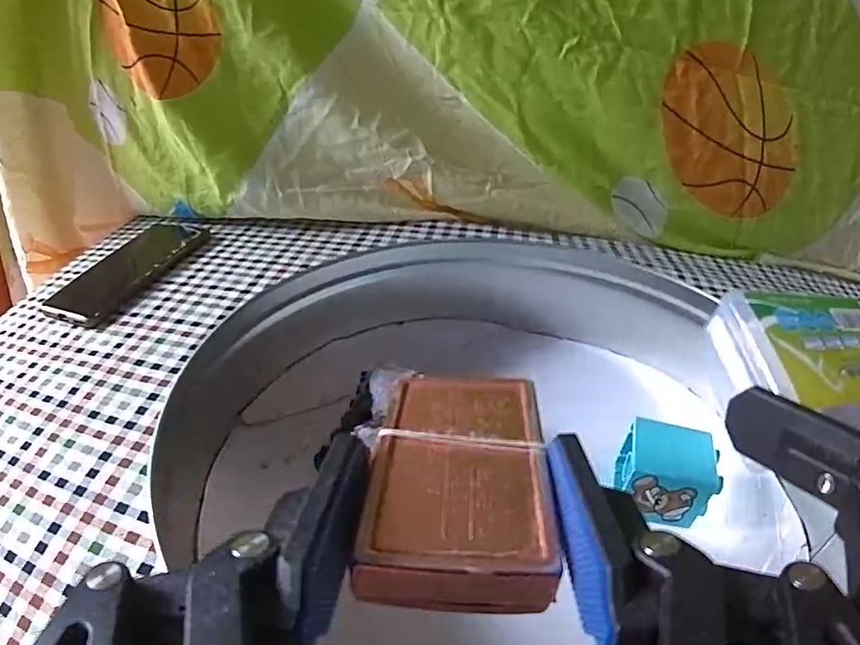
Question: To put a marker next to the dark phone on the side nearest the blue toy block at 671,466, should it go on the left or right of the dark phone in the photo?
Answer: Right

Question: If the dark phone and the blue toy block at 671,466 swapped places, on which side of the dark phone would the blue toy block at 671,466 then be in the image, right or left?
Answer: Left

